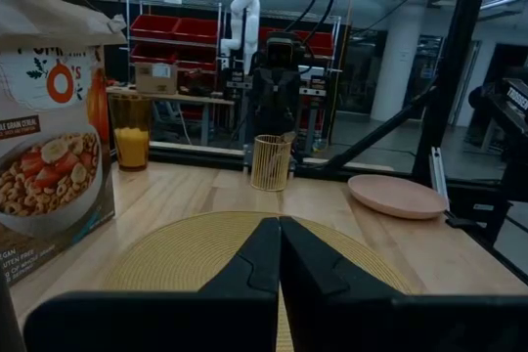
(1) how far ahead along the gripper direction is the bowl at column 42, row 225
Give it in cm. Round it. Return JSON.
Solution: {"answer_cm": 22}
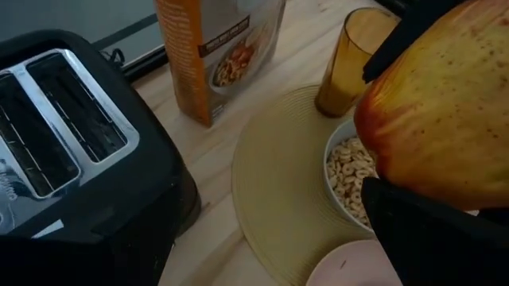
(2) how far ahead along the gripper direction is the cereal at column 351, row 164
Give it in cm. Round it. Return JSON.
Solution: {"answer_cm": 23}
